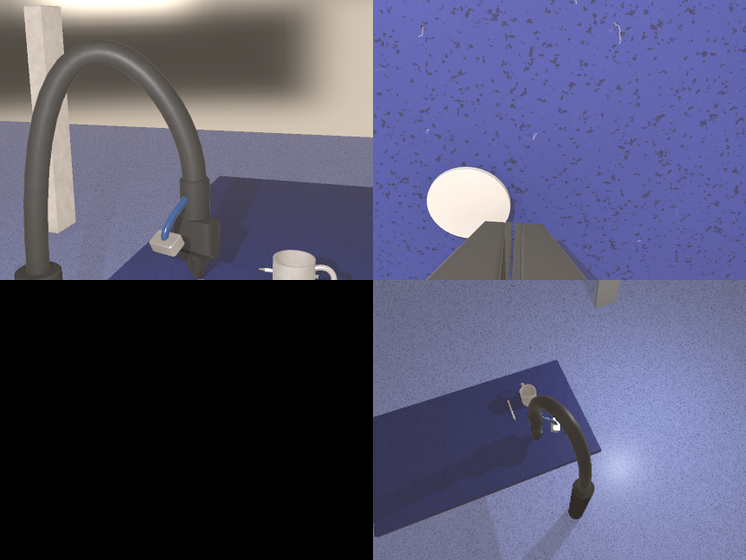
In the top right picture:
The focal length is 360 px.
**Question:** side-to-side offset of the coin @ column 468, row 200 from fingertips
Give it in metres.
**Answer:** Left 0.014 metres

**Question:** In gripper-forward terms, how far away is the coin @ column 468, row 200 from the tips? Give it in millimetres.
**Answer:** Around 6 millimetres

